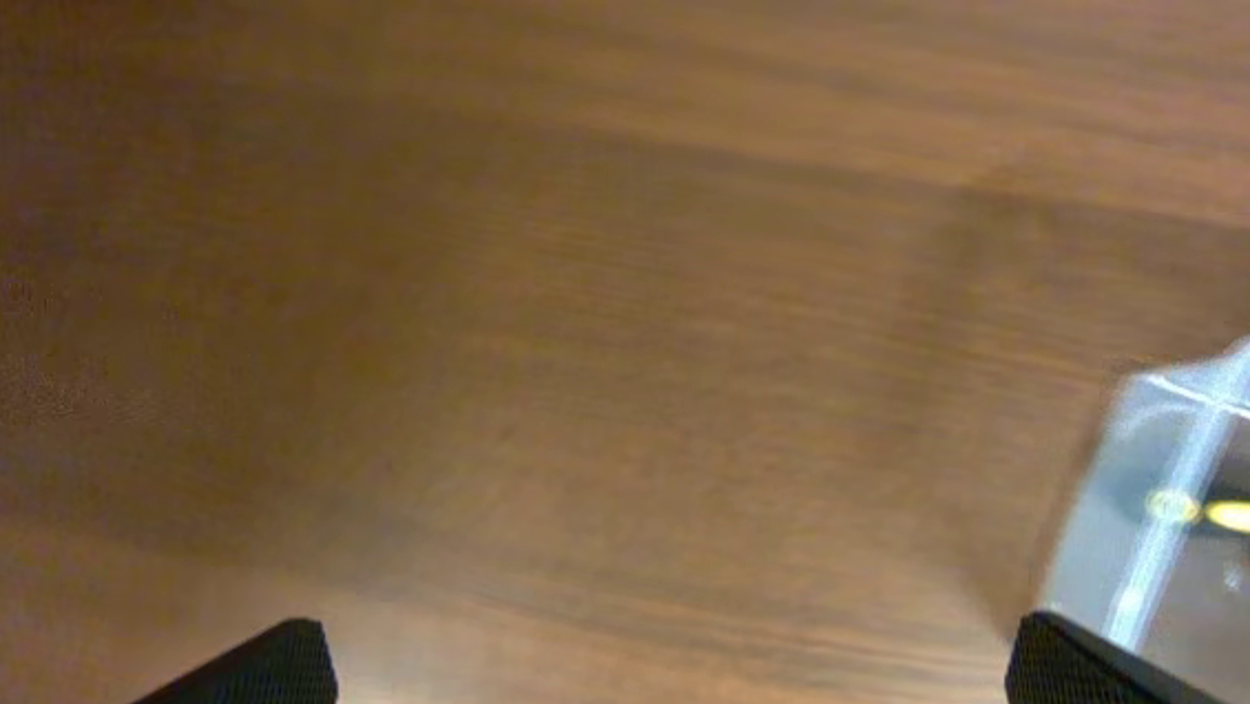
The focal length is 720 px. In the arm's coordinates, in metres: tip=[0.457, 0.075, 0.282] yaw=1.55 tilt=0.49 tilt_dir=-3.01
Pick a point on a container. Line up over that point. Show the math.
Container: pixel (1217, 561)
Going straight down, the gripper lands at: (719, 480)
Error right in the image ≈ 0.258 m
Error up in the image ≈ -0.038 m
Image right, in the arm's axes = (cos(yaw), sin(yaw)) = (cos(1.55), sin(1.55)) = (0.021, 1.000)
Image up, in the arm's axes = (-sin(yaw), cos(yaw)) = (-1.000, 0.021)
Move = error right × image right + error up × image up = 0.258 × (0.021, 1.000) + (-0.038) × (-1.000, 0.021) = (0.043, 0.257) m
Target = tip + move = (0.457, 0.075) + (0.043, 0.257) = (0.500, 0.332) m
Length of the move = √(0.043² + 0.257²) = 0.261 m
Lined up already (within 0.02 m)? 0.261 ≥ 0.02, so no
